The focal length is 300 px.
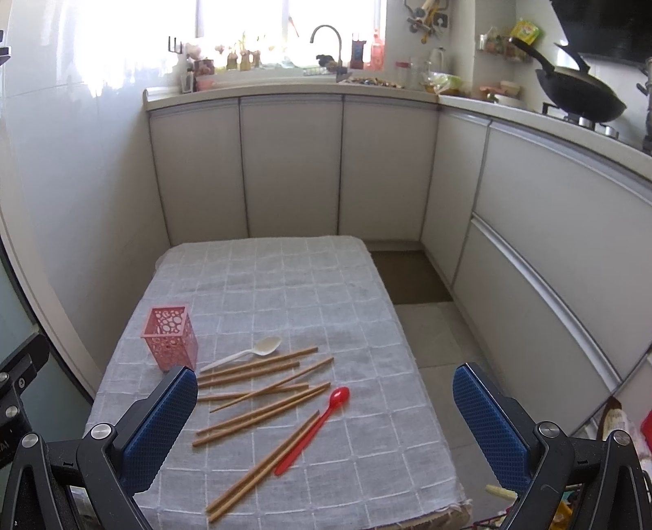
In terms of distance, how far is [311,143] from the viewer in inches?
43.43

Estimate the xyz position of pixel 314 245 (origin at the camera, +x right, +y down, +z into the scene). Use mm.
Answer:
(-39, -82, 848)

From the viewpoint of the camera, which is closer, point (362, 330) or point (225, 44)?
point (362, 330)

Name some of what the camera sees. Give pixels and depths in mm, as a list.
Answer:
- upright pink perforated plastic holder [169, 339]: 429 mm
- grey checked tablecloth [285, 280]: 722 mm
- red spoon [316, 428]: 416 mm

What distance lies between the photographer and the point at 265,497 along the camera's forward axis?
0.32 meters

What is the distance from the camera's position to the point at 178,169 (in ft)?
3.57

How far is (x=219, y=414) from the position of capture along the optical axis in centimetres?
42.2

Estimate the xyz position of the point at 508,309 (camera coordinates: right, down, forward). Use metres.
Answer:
(0.510, 0.098, 0.746)

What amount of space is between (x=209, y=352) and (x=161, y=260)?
1.426 feet

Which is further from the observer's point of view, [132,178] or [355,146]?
[355,146]

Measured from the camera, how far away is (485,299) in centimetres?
87.1

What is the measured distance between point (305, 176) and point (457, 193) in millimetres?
599

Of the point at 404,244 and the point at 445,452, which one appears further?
the point at 404,244

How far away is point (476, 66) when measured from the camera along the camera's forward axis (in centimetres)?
111.4

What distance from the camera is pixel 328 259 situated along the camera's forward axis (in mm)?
796

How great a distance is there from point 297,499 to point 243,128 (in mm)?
1156

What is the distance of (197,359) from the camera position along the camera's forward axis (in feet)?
1.67

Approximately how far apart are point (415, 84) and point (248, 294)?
1.44m
